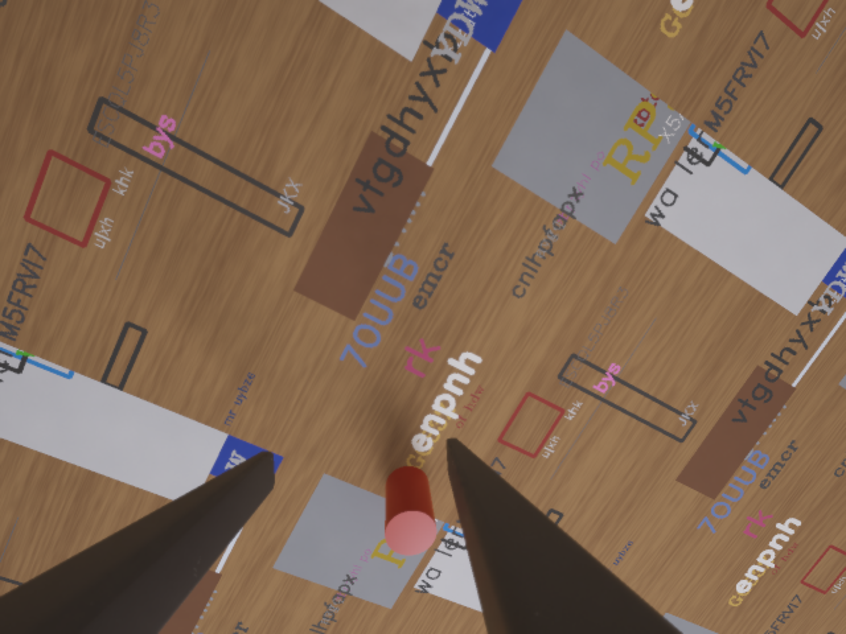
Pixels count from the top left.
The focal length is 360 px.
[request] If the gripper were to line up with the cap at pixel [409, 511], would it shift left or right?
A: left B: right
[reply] B: right
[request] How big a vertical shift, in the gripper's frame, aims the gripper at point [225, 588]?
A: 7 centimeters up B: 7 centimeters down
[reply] B: 7 centimeters down
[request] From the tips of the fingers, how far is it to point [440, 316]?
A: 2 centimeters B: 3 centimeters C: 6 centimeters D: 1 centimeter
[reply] C: 6 centimeters
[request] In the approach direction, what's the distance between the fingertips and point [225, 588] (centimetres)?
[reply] 3 centimeters
